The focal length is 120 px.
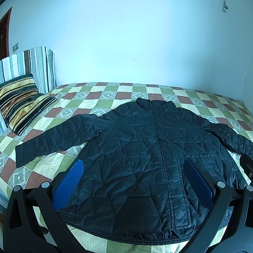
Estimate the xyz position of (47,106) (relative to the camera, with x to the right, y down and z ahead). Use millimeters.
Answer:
(-531, -131, 677)

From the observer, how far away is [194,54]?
0.708 m

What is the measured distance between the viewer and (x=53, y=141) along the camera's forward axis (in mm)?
400

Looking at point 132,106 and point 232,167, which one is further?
point 132,106

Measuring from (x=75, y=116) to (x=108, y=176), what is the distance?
317mm

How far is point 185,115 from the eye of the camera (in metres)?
0.533

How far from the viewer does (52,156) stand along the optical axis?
0.367 meters

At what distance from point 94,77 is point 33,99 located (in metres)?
0.546

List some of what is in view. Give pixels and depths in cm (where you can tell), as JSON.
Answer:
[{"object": "striped pillow", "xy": [20, 105]}, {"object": "brown door", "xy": [0, 39]}, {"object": "black quilted jacket", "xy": [143, 151], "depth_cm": 35.5}, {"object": "striped headboard", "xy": [17, 70]}, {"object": "checked bedspread", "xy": [114, 93], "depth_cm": 76.9}]

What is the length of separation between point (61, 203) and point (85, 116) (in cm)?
45.8

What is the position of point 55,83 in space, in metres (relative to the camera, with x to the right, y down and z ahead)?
(-0.737, -0.435, 1.025)

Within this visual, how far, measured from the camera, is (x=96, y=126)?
0.452m

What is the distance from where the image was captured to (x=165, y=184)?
25.6cm

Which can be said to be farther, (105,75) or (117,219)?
(105,75)

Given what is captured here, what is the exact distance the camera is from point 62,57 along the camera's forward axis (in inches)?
34.45

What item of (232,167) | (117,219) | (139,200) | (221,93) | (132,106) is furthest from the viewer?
(221,93)

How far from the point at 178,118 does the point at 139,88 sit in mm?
399

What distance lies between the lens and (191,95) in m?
0.762
